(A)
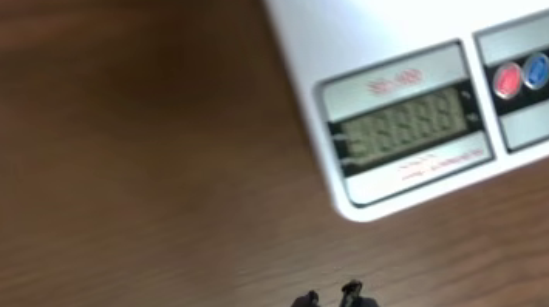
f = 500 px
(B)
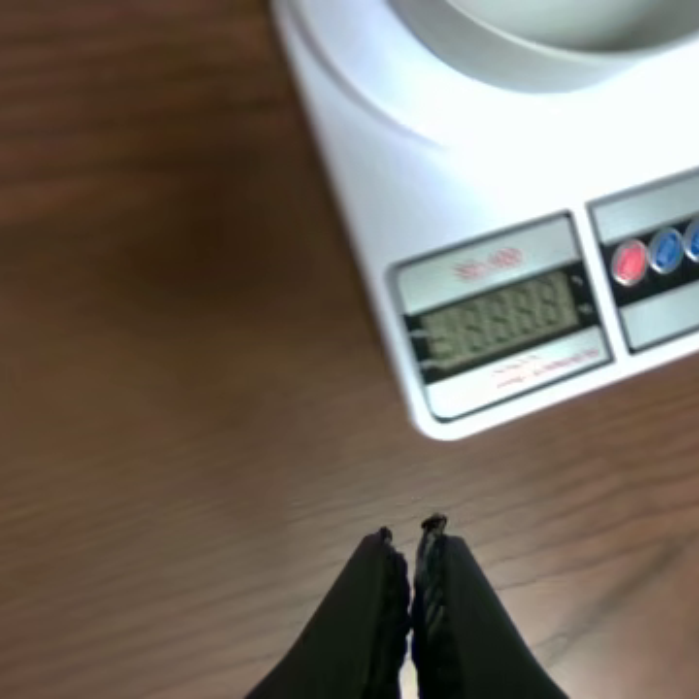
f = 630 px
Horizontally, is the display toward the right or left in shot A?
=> Right
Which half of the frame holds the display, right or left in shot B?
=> Right
